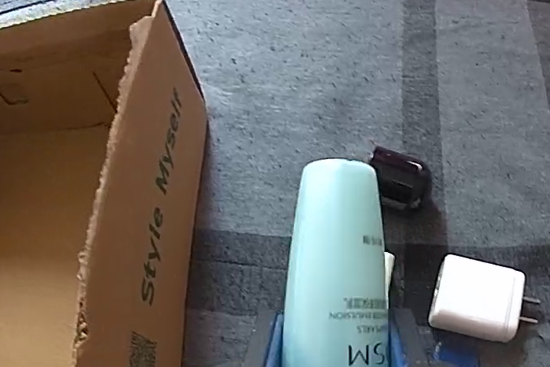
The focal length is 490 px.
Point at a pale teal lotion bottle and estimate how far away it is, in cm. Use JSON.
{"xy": [337, 308], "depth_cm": 10.5}
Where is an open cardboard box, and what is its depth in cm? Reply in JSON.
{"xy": [144, 205], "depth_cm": 23.0}
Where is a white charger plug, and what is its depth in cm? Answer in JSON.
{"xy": [476, 298], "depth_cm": 26.5}
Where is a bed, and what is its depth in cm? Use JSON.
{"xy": [502, 9], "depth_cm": 39.4}
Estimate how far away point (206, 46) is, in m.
0.380
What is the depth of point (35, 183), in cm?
32.9
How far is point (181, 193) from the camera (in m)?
0.283
